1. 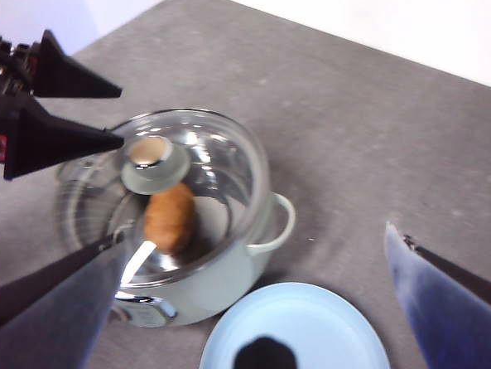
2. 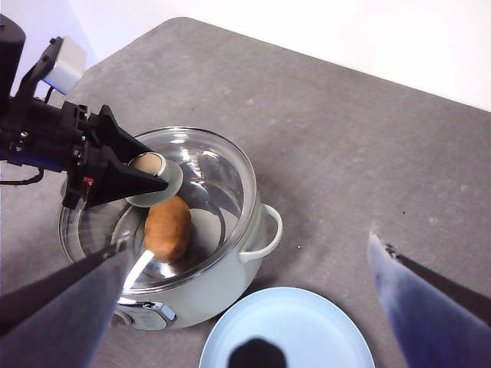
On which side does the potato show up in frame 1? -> Left.
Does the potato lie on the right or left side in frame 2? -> Left.
